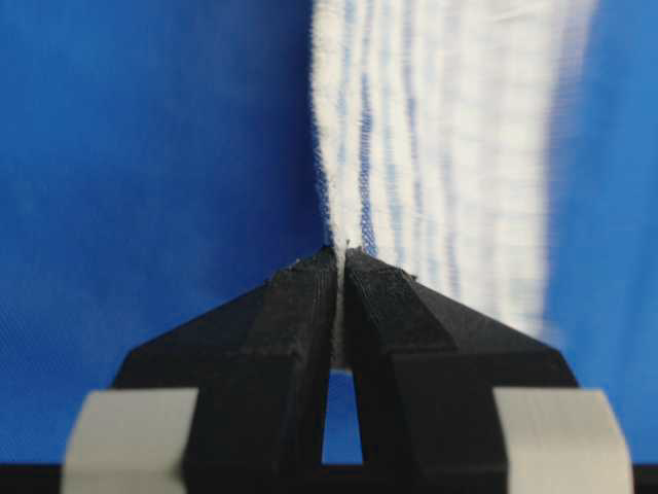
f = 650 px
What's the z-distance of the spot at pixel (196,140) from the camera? roughly 24.4 cm
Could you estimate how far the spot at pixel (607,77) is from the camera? roughly 24.4 cm
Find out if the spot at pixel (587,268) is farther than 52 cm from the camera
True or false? false
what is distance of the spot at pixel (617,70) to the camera roughly 24.4 cm
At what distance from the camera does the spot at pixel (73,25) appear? roughly 23.3 cm
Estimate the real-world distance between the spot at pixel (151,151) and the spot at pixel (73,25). roughly 5.3 cm
